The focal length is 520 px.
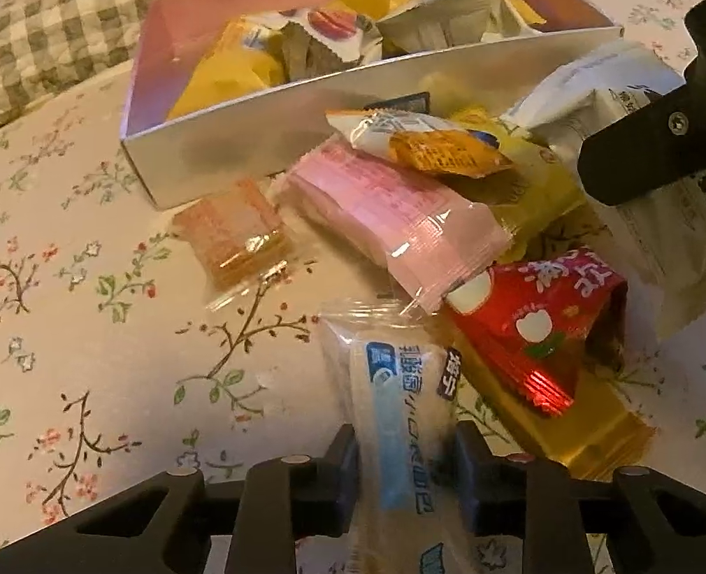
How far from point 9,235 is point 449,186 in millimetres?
240

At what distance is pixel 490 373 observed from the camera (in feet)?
0.52

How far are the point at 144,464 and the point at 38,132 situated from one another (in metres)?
0.27

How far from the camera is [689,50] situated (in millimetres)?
291

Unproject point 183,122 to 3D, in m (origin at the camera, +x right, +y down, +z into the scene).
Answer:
(-0.074, -0.070, 0.209)

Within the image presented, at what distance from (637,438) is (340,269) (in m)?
0.13

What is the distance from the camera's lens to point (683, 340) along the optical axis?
0.16 m

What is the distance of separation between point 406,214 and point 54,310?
16.4cm

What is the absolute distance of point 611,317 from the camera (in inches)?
6.08

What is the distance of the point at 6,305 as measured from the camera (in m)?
0.22

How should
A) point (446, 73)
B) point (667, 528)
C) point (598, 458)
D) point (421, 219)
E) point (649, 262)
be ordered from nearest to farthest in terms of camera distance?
point (667, 528), point (649, 262), point (598, 458), point (421, 219), point (446, 73)

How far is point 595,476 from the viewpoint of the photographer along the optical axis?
0.14 metres

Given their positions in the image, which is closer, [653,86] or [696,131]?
[696,131]

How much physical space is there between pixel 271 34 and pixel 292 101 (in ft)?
0.21

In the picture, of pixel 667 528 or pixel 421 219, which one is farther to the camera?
pixel 421 219

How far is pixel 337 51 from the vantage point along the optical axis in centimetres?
20.5

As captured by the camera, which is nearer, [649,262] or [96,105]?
[649,262]

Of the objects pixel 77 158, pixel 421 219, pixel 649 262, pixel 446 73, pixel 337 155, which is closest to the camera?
pixel 649 262

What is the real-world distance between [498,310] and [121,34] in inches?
13.81

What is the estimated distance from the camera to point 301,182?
204 mm

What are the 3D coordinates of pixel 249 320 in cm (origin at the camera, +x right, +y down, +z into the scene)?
(-4.0, 1.3, 19.7)

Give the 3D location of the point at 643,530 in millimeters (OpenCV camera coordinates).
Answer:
(44, 37, 65)

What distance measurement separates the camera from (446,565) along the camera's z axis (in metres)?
0.12
